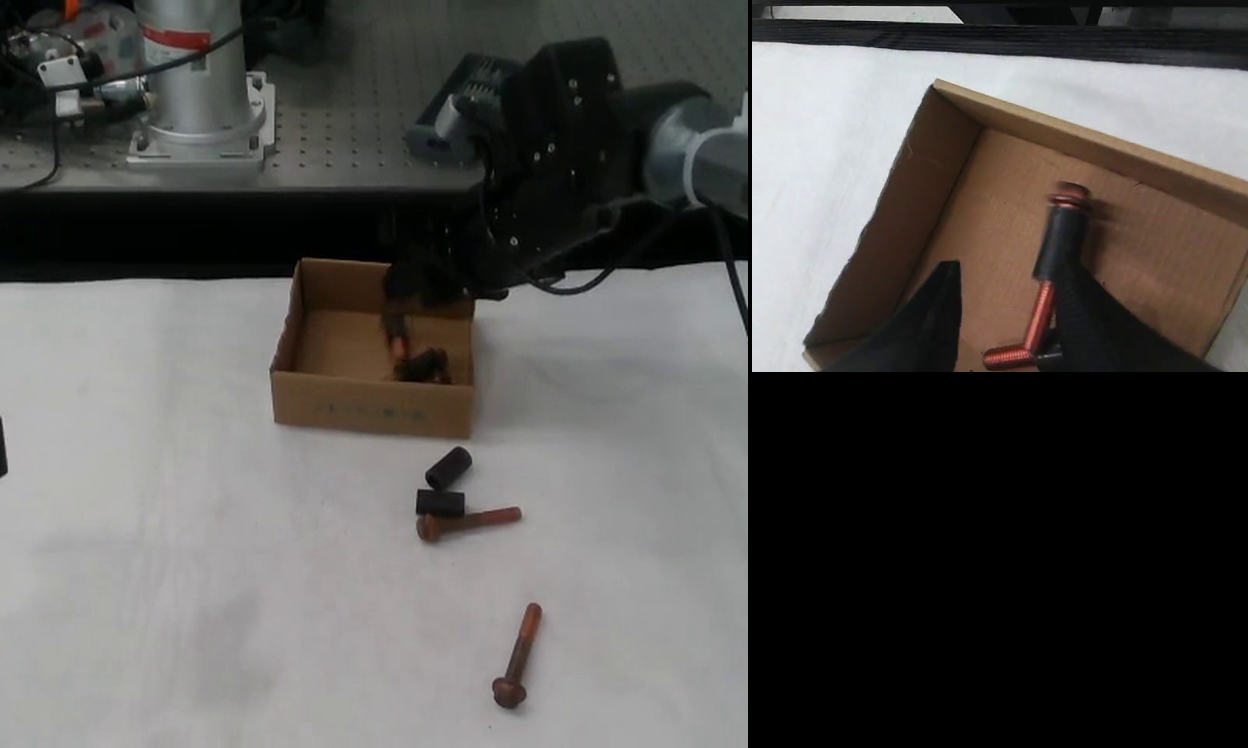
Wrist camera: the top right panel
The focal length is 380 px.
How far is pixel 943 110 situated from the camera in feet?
0.66

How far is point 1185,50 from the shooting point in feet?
0.63

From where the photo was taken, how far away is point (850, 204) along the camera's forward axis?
0.27m

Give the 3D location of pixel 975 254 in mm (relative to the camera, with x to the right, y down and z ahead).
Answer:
(-16, 47, 216)

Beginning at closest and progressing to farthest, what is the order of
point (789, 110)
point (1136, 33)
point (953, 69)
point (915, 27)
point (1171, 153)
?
point (1171, 153)
point (1136, 33)
point (953, 69)
point (915, 27)
point (789, 110)

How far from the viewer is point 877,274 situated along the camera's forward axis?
0.21 meters

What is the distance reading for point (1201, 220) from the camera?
0.547ft

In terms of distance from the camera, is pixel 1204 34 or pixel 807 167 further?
pixel 807 167

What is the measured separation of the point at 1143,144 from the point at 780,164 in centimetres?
29.2

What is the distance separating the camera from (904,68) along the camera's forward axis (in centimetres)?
28.6

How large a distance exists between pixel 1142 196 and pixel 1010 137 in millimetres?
82

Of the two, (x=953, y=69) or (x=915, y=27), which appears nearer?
(x=953, y=69)

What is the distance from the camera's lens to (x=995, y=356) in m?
0.19

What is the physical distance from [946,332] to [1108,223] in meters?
0.11

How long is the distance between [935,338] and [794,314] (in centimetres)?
23.4

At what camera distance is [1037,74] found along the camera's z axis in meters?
0.23

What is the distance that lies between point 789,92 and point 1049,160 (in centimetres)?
26.8

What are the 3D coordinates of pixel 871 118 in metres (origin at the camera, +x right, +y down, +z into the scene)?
(-0.099, -0.039, 0.288)

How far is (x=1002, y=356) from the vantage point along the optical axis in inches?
7.44

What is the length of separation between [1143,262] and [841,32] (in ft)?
1.04

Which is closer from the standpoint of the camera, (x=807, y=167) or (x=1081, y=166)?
(x=1081, y=166)

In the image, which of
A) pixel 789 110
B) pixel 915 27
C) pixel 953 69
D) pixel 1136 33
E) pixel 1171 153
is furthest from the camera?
pixel 789 110

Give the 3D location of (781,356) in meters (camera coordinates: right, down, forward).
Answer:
(-0.154, 0.129, 0.266)
